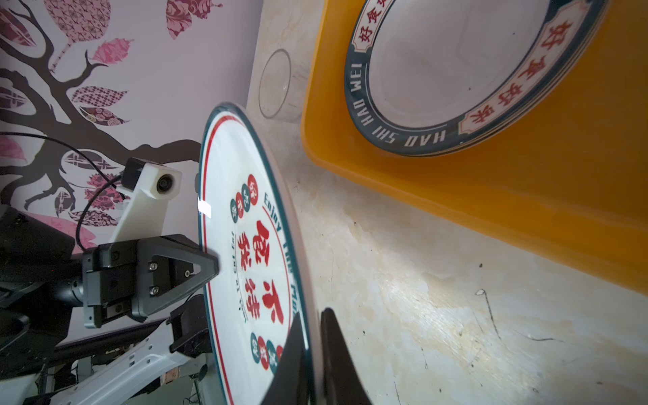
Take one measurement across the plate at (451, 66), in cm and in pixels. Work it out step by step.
True size ~ 18.1 cm
Edge pixels: (345, 77), (562, 77)
Apparent size = 562 - 345 = 217 px
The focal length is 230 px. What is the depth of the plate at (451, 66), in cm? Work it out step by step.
Distance = focal length * true size / apparent size = 230 * 18.1 / 217 = 19.2 cm
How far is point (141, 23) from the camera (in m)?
0.482
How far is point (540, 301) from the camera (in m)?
0.164
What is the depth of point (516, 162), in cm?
17.4
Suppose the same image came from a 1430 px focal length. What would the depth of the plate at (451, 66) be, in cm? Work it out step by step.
Distance = focal length * true size / apparent size = 1430 * 18.1 / 217 = 119.3 cm
